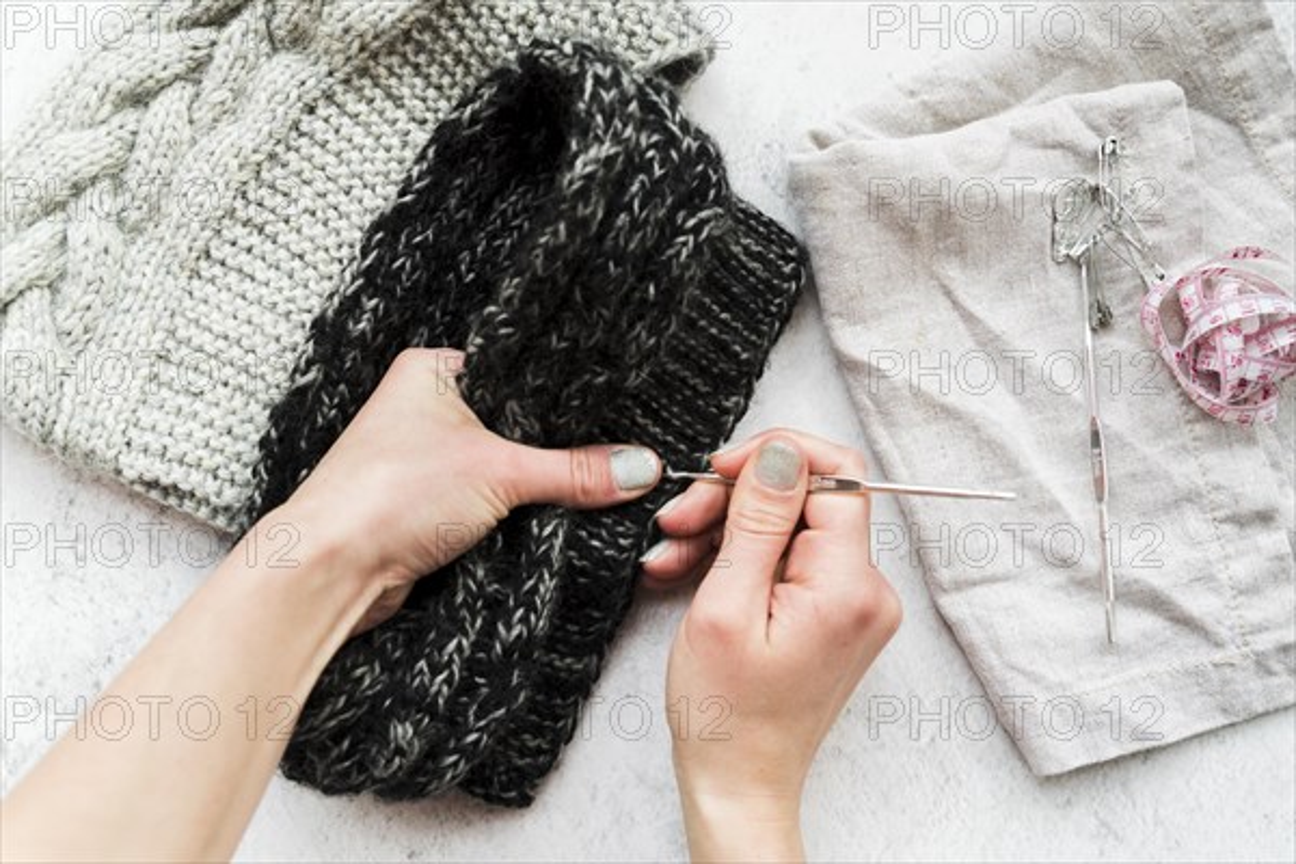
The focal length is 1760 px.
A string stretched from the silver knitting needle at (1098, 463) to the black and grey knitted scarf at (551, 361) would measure 19.0 cm.
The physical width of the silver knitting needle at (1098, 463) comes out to 0.4 cm.
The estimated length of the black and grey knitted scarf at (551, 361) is 24.4 cm.
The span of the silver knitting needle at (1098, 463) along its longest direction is 13.7 cm.
